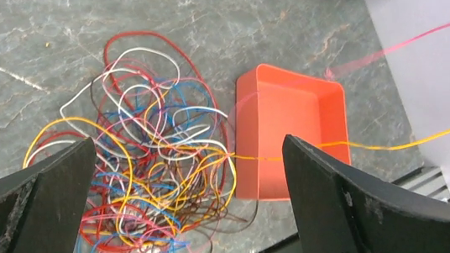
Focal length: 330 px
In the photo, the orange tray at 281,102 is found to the right of the gripper.
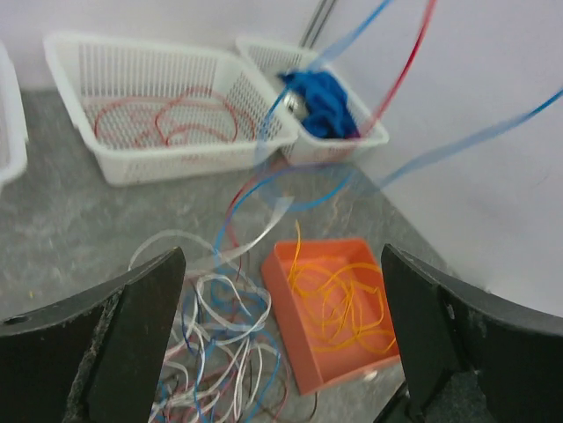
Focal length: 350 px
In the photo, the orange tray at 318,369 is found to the right of the gripper.
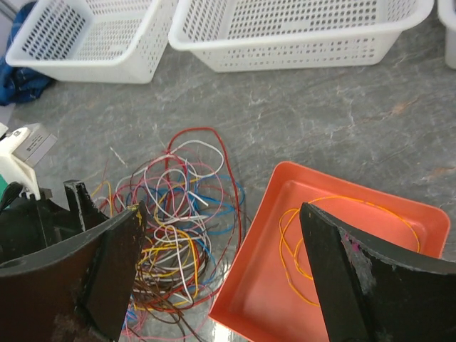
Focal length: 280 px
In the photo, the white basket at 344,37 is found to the right of the gripper.
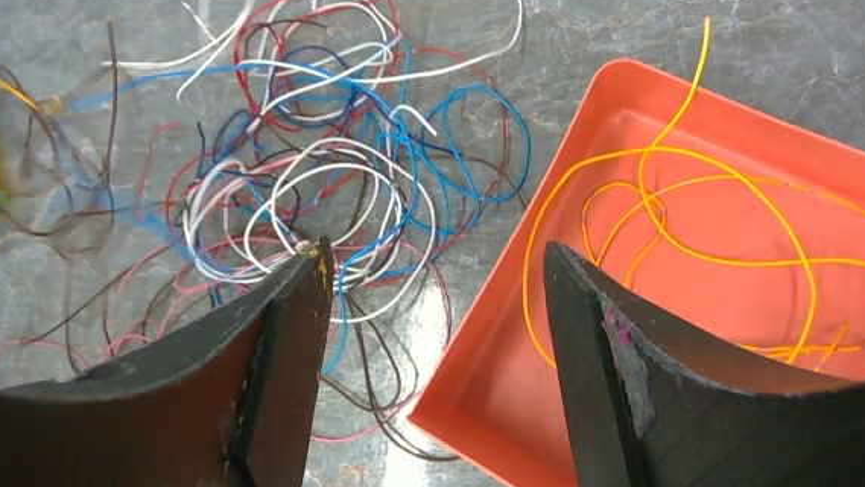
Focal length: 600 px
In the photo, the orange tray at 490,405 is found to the right of the gripper.
